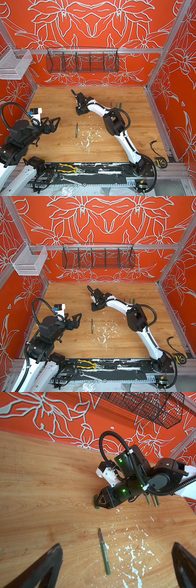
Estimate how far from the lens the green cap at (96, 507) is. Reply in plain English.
Roughly 16.6 inches from the viewpoint.
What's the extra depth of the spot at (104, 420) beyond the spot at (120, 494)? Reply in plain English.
About 8.6 inches.
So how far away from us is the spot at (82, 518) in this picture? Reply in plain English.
Depth: 15.3 inches.
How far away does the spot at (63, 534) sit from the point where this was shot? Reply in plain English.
It's 13.6 inches away.
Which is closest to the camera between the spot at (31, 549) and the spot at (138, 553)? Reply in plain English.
The spot at (31, 549).
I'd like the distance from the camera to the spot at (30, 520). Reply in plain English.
Roughly 13.5 inches from the viewpoint.
